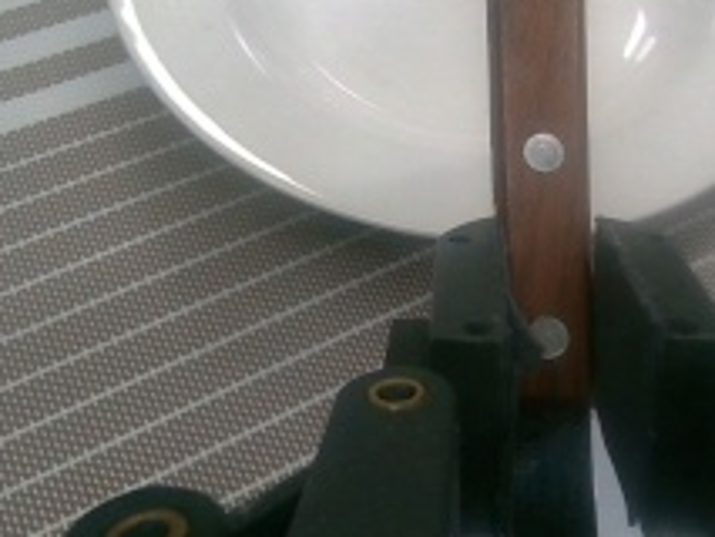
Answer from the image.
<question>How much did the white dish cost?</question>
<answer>Can't tell from the photo.</answer>
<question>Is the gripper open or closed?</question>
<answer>The gripper's jaws are partly open, on either side of a wooden handle.</answer>
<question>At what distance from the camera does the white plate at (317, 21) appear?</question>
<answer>237 millimeters</answer>
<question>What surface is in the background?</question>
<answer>It is a woven-looking grey-brown surface with pale stripes.</answer>
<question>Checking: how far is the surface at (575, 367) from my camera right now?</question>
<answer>97 millimeters</answer>
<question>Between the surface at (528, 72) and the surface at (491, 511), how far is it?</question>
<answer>60 millimeters</answer>
